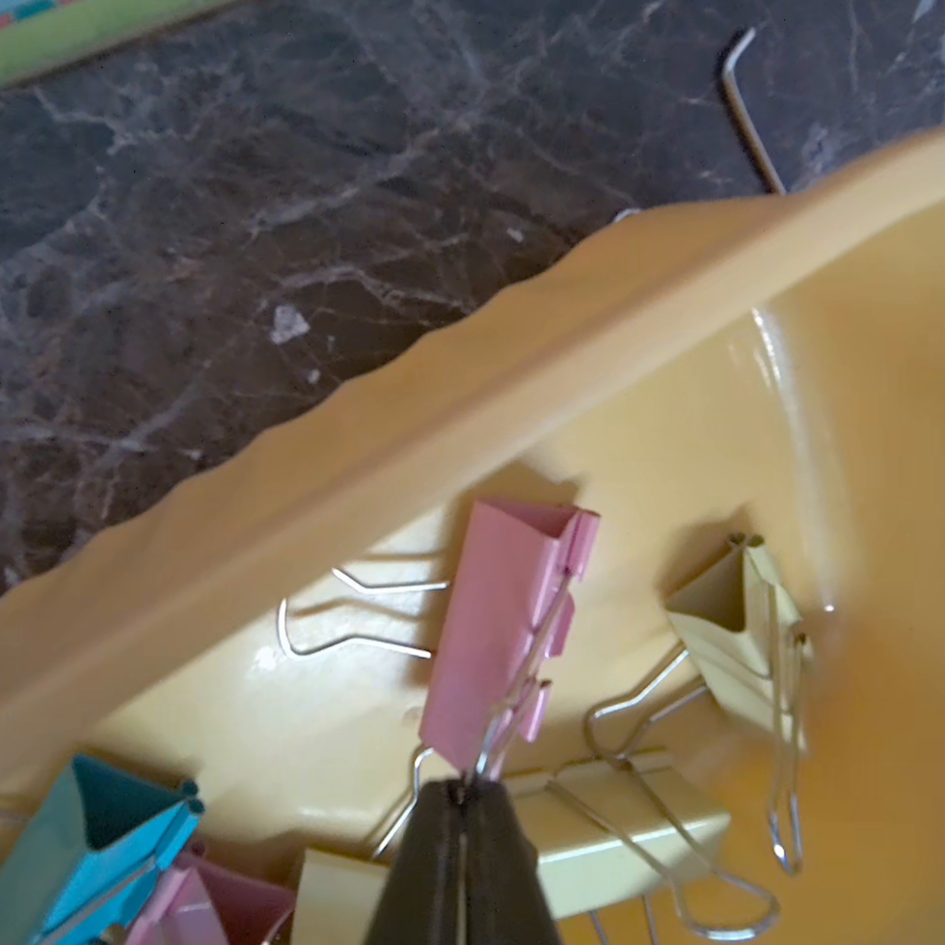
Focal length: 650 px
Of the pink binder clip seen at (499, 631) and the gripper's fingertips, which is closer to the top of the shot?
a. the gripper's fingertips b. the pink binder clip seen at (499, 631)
b.
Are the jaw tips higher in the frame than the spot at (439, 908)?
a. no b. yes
b.
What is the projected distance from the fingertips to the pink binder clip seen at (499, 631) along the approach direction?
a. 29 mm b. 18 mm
a.
